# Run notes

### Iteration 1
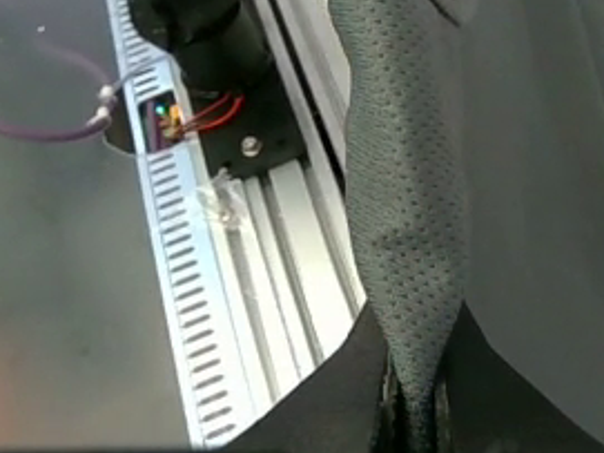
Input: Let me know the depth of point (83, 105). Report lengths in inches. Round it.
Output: 28
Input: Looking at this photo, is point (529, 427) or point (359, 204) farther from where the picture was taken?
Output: point (359, 204)
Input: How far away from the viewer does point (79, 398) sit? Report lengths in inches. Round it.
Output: 22

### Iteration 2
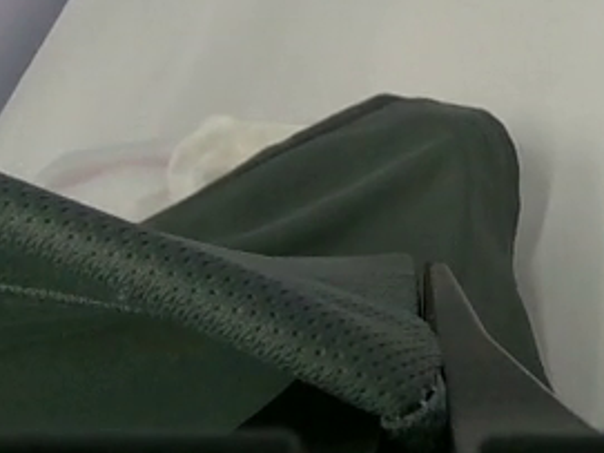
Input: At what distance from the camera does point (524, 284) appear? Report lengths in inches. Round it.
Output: 21
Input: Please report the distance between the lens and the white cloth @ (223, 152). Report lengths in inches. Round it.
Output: 21
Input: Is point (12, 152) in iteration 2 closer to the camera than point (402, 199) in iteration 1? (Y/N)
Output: N
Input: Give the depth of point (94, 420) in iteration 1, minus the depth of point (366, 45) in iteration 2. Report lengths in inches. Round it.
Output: -6
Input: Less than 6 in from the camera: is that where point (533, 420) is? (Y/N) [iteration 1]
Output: Y
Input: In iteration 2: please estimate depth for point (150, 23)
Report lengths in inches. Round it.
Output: 34
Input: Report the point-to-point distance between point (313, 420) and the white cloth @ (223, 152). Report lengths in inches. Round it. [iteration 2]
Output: 18
